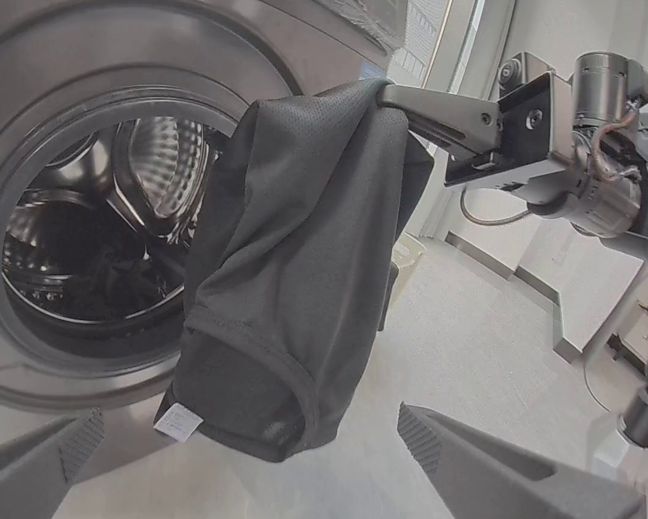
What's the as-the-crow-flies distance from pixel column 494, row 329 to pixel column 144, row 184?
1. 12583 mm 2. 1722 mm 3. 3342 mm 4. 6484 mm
2.
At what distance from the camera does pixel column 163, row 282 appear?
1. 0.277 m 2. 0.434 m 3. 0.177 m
2.
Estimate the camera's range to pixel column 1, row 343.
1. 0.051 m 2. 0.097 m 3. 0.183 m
3.
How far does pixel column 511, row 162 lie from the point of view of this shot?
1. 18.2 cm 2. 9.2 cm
1.
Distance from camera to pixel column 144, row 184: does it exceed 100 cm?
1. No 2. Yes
1.
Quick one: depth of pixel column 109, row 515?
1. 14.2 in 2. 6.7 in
1.
